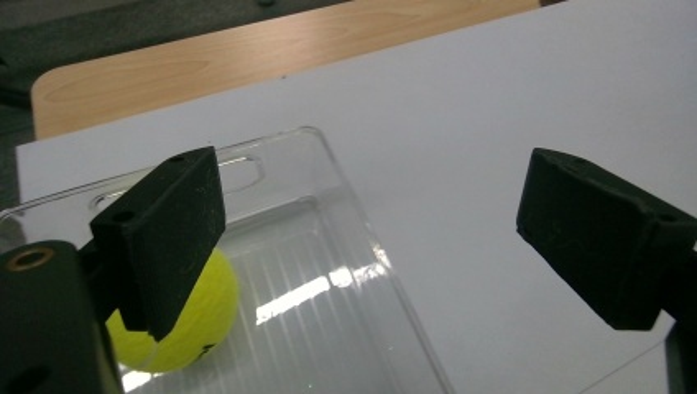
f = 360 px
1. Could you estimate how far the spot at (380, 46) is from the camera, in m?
It's about 0.368 meters away.
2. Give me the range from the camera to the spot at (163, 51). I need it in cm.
34.3 centimeters, roughly.
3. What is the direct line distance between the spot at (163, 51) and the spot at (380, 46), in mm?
Estimated: 214 millimeters.
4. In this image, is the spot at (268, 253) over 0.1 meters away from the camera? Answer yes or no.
Yes
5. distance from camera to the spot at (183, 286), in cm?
Its depth is about 7.9 centimeters.
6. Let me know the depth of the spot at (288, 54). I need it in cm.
That's 35.3 centimeters.
